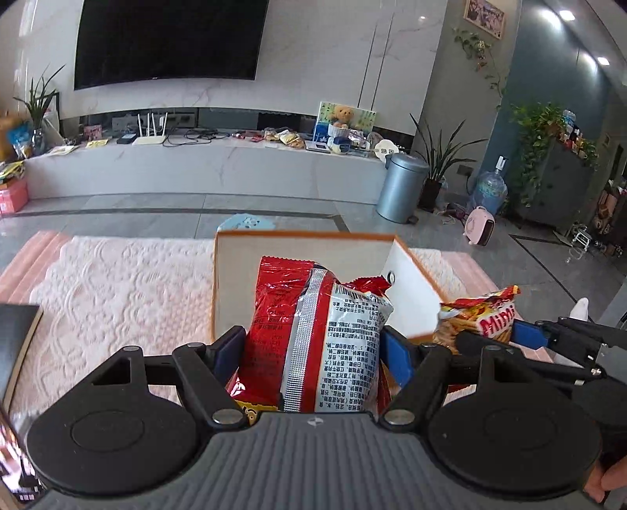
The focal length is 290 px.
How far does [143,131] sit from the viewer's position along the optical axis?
57.45 inches

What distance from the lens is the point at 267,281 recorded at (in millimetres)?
150

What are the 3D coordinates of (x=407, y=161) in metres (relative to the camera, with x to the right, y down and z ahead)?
(0.537, -0.588, 1.586)

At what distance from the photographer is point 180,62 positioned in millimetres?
1243

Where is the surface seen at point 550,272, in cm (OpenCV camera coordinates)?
(182.0, 7.7, 172.9)

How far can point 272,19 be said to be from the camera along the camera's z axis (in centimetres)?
125.6

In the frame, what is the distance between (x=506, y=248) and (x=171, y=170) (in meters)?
2.317

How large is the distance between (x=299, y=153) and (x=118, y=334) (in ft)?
4.836

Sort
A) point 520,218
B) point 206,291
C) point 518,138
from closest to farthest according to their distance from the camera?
point 206,291 < point 518,138 < point 520,218

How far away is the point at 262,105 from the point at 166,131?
623 mm

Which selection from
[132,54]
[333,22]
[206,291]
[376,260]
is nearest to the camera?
[206,291]

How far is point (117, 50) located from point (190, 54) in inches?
19.07

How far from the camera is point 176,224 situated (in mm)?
1326

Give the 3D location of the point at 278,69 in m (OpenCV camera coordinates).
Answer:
(-0.220, -1.160, 1.476)

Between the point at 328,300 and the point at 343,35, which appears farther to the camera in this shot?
the point at 343,35

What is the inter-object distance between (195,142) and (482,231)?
182.4 centimetres

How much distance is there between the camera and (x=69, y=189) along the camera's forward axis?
133.1 cm

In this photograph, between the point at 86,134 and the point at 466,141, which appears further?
the point at 466,141

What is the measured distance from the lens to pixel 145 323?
0.375 metres

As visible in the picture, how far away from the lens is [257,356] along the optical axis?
0.125 meters

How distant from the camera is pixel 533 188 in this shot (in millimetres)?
2097

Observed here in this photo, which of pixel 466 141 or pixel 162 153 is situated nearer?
pixel 162 153

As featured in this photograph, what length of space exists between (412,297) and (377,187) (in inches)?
59.57
